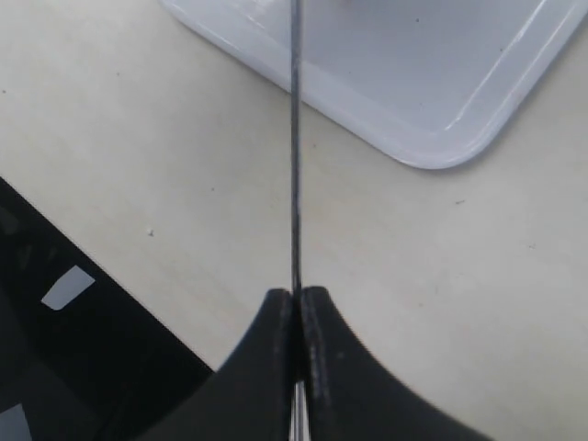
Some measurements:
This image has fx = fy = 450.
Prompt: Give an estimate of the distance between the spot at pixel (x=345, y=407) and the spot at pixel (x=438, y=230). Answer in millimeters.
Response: 171 millimeters

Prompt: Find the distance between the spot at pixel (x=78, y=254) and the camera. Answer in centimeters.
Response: 27.2 centimeters

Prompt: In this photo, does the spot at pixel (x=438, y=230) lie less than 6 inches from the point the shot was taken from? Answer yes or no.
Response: No

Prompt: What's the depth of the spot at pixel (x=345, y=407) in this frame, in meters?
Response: 0.066 meters

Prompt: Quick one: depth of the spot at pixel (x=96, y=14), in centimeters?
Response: 24.6 centimeters

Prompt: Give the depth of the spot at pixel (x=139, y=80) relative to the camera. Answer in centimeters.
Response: 24.6 centimeters

